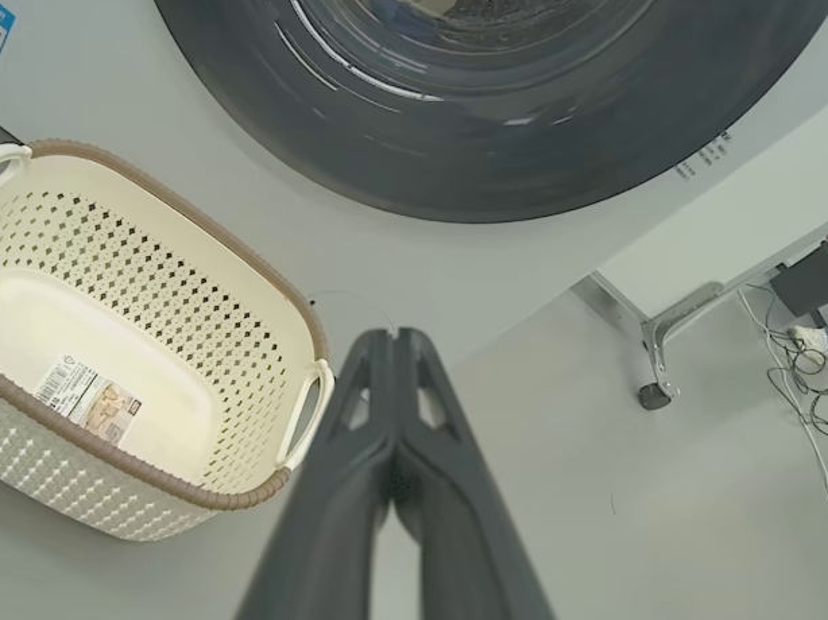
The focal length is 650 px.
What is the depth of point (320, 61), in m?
0.497
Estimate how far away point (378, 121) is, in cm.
49.9
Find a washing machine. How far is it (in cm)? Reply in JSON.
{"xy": [410, 28], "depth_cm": 53.2}
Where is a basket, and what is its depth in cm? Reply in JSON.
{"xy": [111, 365], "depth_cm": 55.2}
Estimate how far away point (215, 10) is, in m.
0.477
